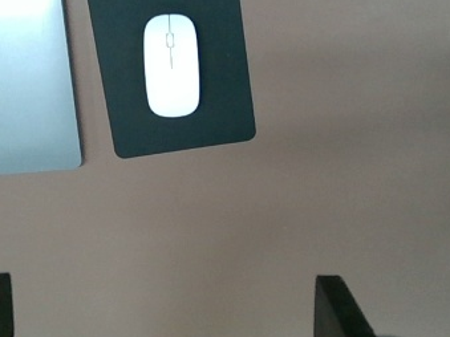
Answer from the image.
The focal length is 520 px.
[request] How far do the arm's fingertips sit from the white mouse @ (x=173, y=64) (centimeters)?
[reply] Something like 40.8 centimeters.
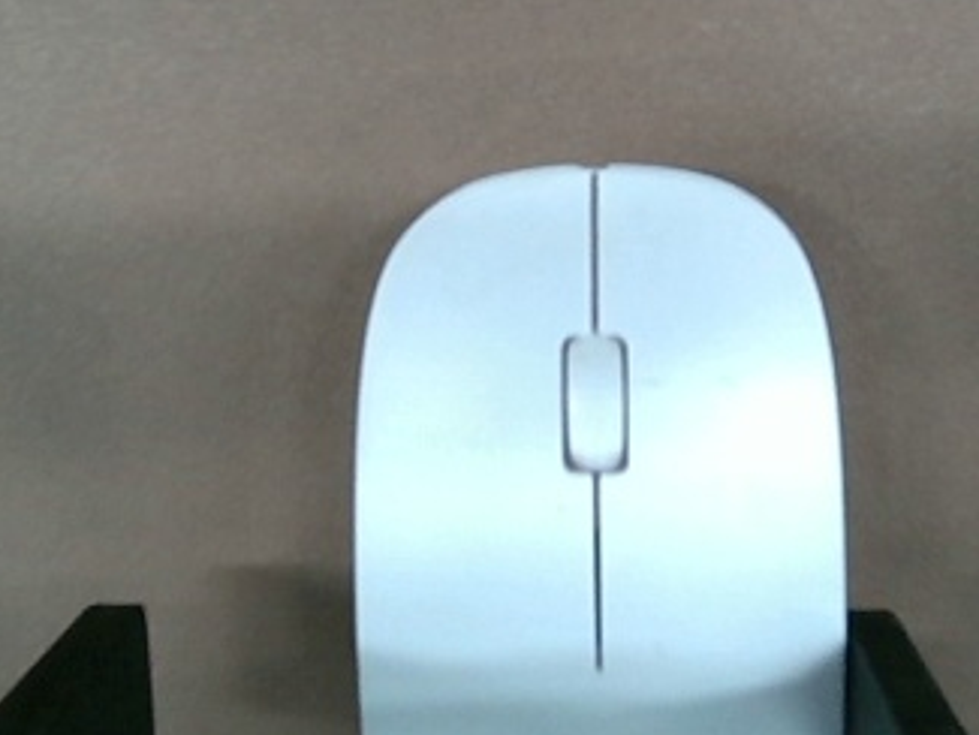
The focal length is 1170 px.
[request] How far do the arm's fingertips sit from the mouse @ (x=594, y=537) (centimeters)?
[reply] Something like 4.8 centimeters.
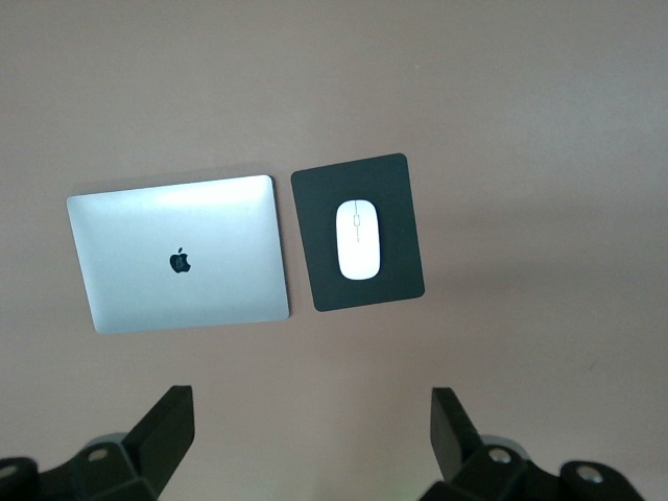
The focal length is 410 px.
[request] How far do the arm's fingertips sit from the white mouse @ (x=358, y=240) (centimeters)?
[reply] Something like 41.1 centimeters.
